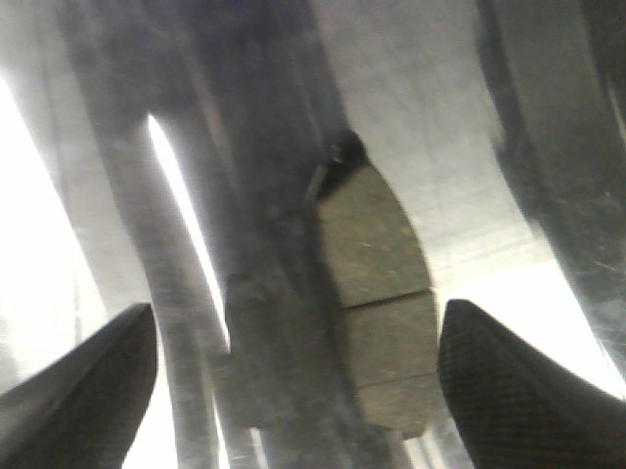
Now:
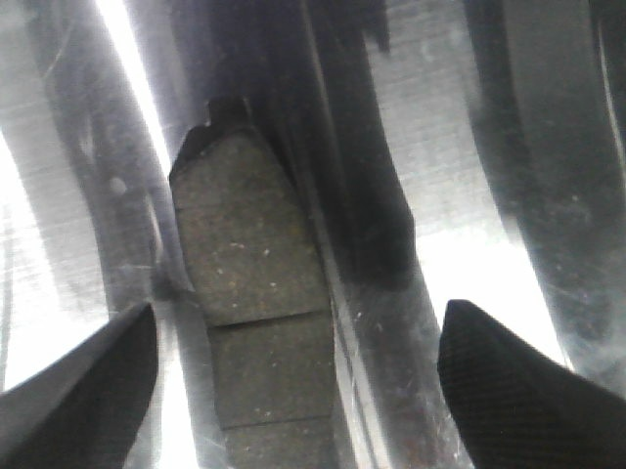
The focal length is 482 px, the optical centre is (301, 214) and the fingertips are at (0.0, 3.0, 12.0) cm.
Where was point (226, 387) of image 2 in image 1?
[359, 353]
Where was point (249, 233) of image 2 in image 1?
[373, 234]
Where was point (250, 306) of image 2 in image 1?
[375, 289]
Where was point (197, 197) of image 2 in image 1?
[336, 212]
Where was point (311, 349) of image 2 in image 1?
[420, 319]
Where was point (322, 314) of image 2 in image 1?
[428, 292]
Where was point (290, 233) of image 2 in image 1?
[402, 232]
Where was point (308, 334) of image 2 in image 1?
[418, 308]
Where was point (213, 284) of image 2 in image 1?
[348, 274]
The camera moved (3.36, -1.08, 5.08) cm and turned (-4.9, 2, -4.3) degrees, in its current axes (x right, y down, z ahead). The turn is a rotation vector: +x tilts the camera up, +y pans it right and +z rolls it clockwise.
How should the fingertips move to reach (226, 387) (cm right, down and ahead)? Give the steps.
In image 1: (359, 353)
Lens distortion: small
Corrected for the turn = (359, 353) rotated by (4.9, -2, 4.3) degrees = (332, 312)
Shift in x = 332 - 226 = 106 px
Pixels from centre = 332 - 301 = 31 px
Depth = (focal length · move right - pixels from centre · move ahead) / shift = (482 · 3.36 - 31 · 5.08) / 106 = (1619.52 - 157.48) / 106 = 1462.04 / 106 = 13.8 cm
Right of the camera = (x - centre x) · depth / focal length = (226 - 301) · 13.8 / 482 = -2.1 cm
Down from the camera = (y - centre y) · depth / focal length = (387 - 214) · 13.8 / 482 = 5.0 cm
From the fingertips = (right, down, depth) - fingertips = (-2.1, 5.0, 13.8) - (0.0, 3.0, 12.0) = (-2.1, 2.0, 1.8) cm
Between the fingers? no
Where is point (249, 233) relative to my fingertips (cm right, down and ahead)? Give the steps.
In image 1: (373, 234)
Lens distortion: small
Corrected for the turn = (373, 234) rotated by (4.9, -2, 4.3) degrees = (356, 197)
Shift in x = 356 - 249 = 107 px
Pixels from centre = 356 - 301 = 55 px
Depth = (focal length · move right - pixels from centre · move ahead) / shift = (482 · 3.36 - 55 · 5.08) / 107 = (1619.52 - 279.4) / 107 = 1340.12 / 107 = 12.5 cm
Right of the camera = (x - centre x) · depth / focal length = (249 - 301) · 12.5 / 482 = -1.3 cm
Down from the camera = (y - centre y) · depth / focal length = (233 - 214) · 12.5 / 482 = 0.5 cm
From the fingertips = (right, down, depth) - fingertips = (-1.3, 0.5, 12.5) - (0.0, 3.0, 12.0) = (-1.3, -2.5, 0.5) cm
Between the fingers? no
